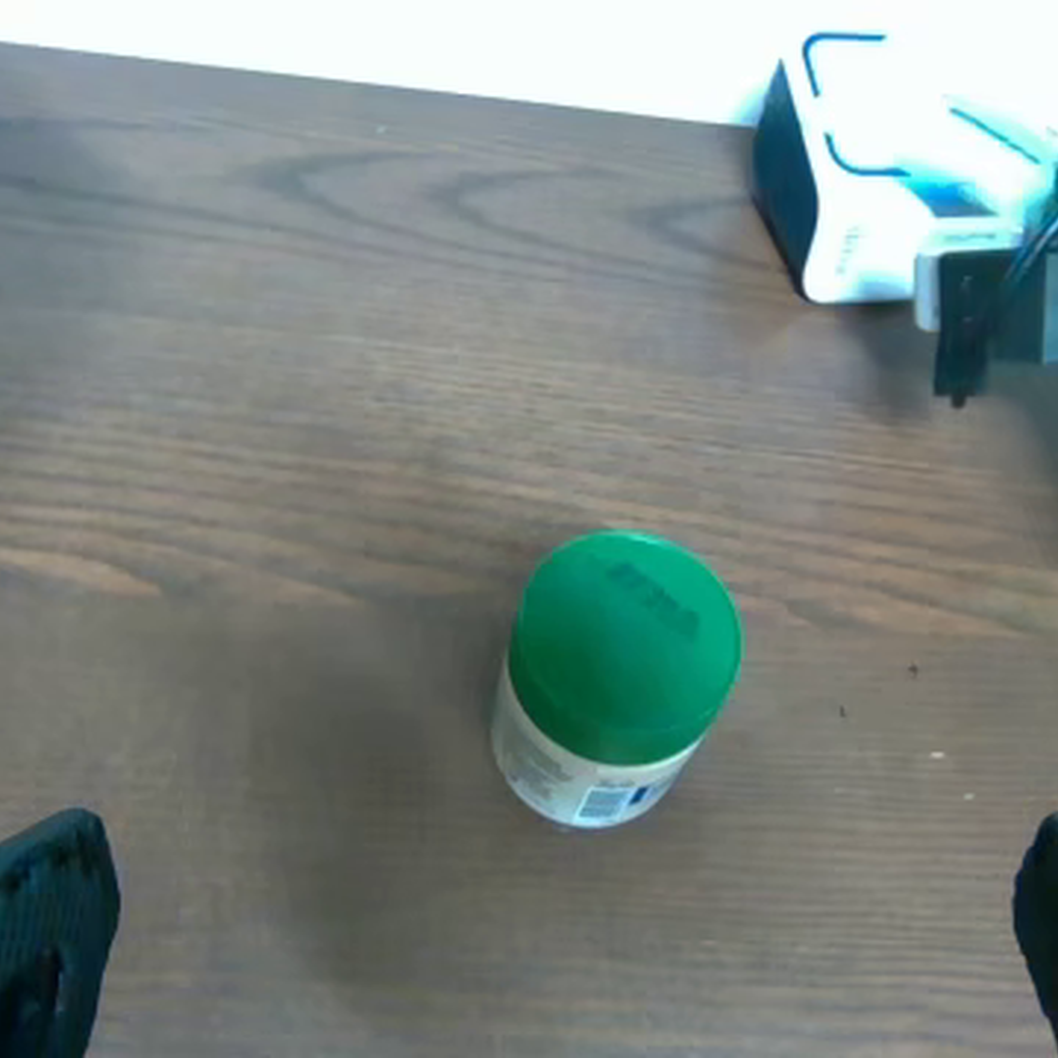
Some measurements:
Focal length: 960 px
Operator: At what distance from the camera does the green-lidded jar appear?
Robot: 10.5 inches.
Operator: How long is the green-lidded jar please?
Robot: 3.9 inches.
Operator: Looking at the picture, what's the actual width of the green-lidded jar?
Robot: 2.3 inches.
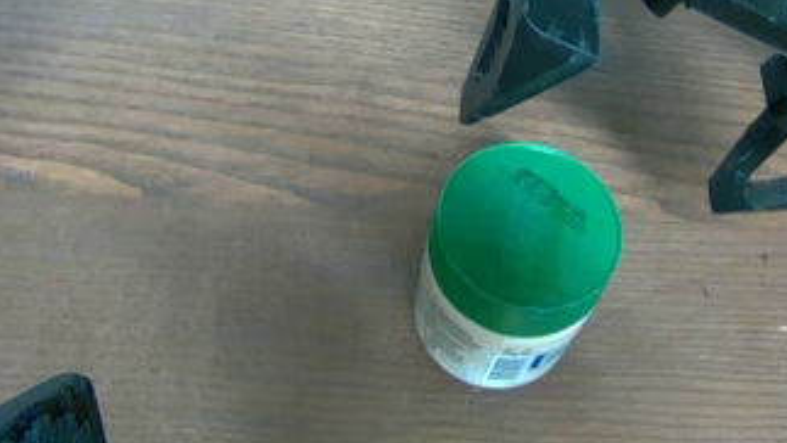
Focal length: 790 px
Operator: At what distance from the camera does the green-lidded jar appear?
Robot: 10.5 inches.
